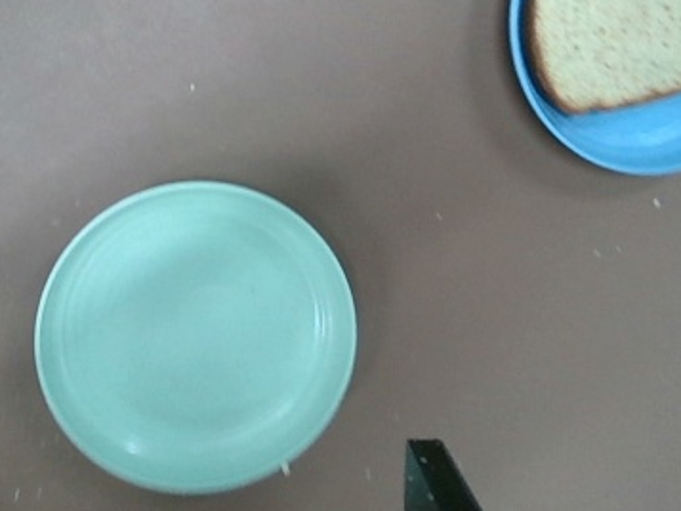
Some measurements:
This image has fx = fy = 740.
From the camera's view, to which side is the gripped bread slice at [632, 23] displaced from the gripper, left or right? right
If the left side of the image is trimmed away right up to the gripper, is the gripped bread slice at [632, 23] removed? no
